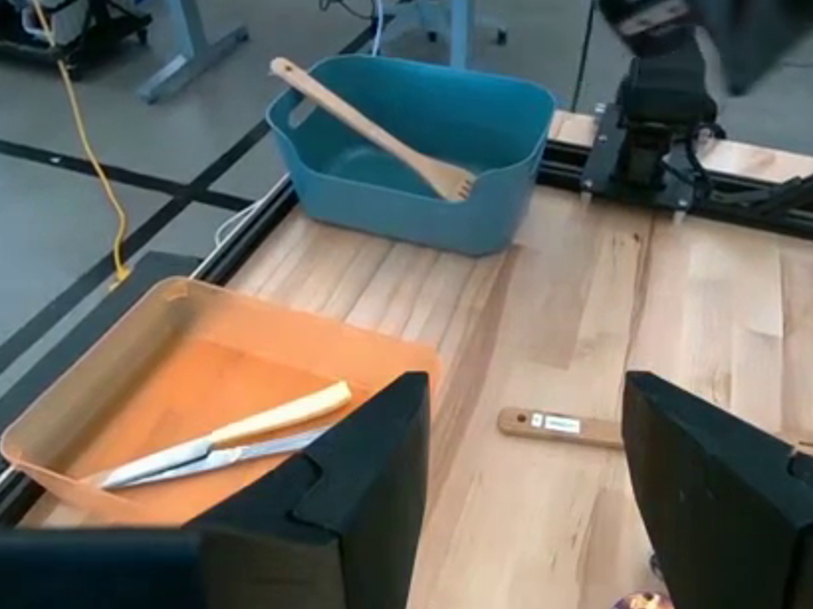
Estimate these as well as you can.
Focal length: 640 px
<question>I'm aiming for the pale yellow handle near (314, 405): left or right from here?</question>
<answer>To line up with the pale yellow handle near (314, 405), the gripper must shift left.</answer>
<question>Need the vertical delta between the gripper's pointing axis and the pale yellow handle near (314, 405) in gripper coordinates.</question>
<answer>The up/down move of the end effector in its own frame that lines it up with the pale yellow handle near (314, 405) is 20.2 centimeters down.</answer>
